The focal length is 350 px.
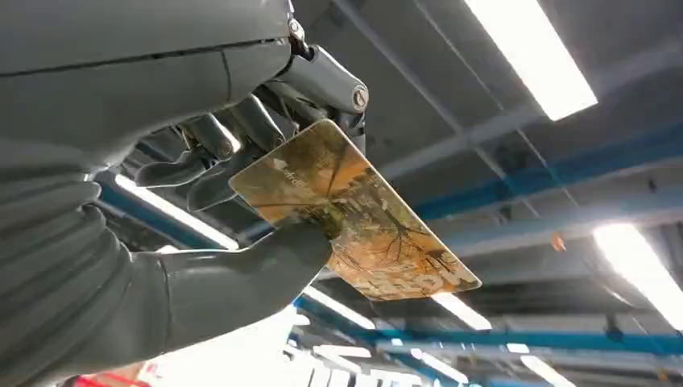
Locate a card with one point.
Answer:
(354, 214)

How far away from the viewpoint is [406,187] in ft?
9.33
